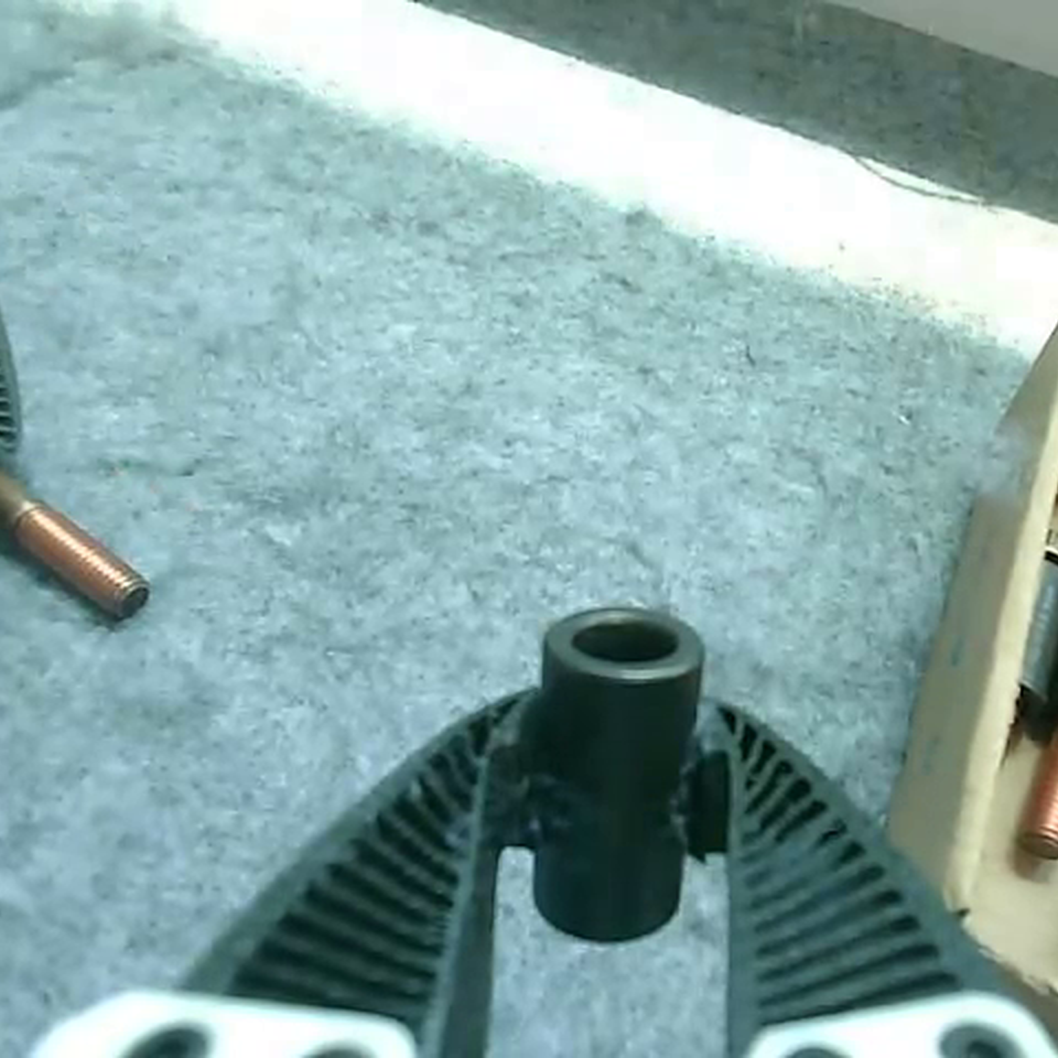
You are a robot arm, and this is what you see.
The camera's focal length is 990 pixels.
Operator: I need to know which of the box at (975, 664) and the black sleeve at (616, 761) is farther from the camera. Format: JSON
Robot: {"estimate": "box"}
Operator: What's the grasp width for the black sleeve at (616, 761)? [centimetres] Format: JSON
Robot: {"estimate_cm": 1.8}
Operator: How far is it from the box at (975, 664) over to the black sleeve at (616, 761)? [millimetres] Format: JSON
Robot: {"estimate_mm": 88}
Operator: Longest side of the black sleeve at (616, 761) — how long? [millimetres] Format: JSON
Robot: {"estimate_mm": 39}
